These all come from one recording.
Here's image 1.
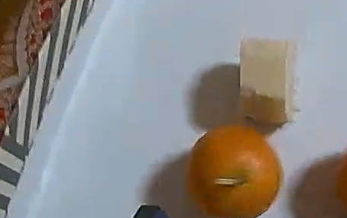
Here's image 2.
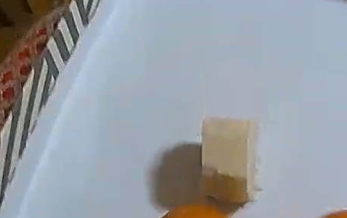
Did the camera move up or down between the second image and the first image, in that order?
down

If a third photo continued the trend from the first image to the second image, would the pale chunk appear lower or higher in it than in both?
lower

